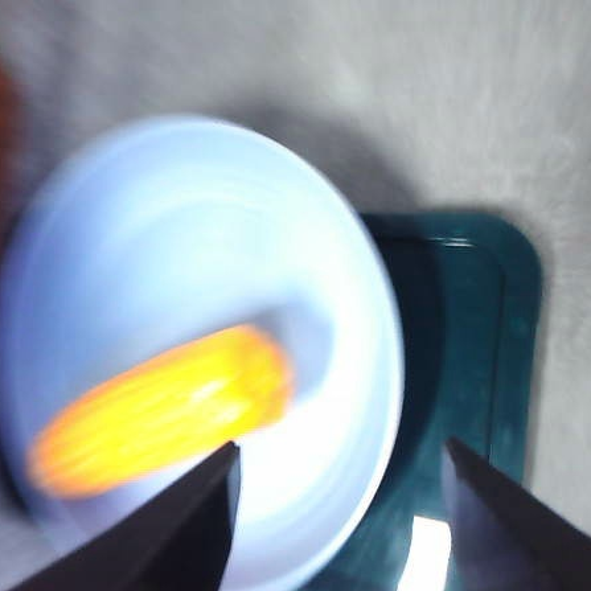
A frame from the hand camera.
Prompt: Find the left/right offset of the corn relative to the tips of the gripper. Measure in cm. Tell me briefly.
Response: That's 7 cm to the left.

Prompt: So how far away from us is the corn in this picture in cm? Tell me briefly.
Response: Roughly 23 cm.

